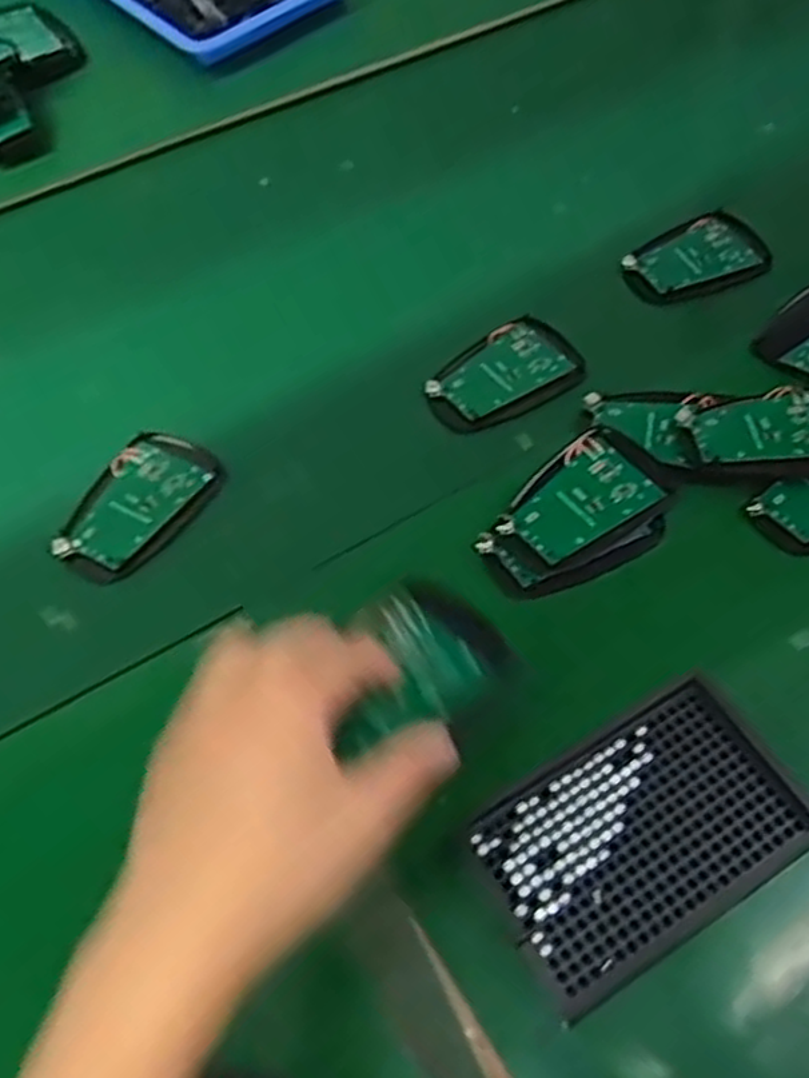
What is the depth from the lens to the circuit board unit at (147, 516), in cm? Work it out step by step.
Opposite edges: (194, 444), (81, 575)
Physical span across the view ≈ 9.9 cm
Span in pixels = √((194 − 81)² + (575 − 444)²) = 173 px
Focal length ≈ 920 px
Distance = focal length × physical span / span in pixels = 920 × 9.9 / 173 = 52.6 cm
